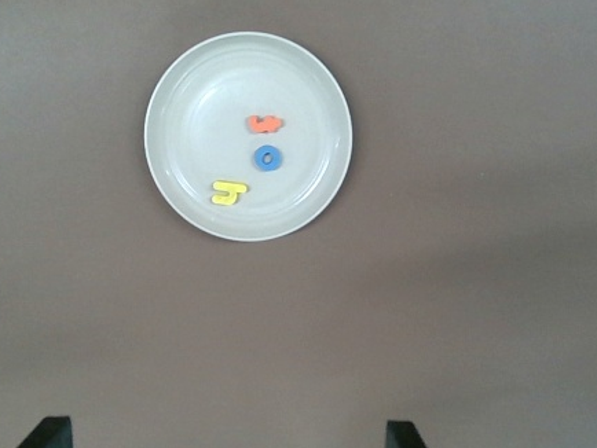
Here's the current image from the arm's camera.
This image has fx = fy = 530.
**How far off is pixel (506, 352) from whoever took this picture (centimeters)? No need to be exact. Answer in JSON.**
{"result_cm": 60}

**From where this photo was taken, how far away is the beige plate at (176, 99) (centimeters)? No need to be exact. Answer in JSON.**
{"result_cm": 51}

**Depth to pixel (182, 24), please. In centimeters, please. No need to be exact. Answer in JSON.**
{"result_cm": 50}

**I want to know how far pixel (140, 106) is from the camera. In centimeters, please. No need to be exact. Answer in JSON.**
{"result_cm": 52}

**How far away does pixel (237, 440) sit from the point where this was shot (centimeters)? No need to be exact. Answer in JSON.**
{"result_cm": 62}

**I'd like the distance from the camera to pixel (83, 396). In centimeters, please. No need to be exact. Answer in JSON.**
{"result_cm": 60}

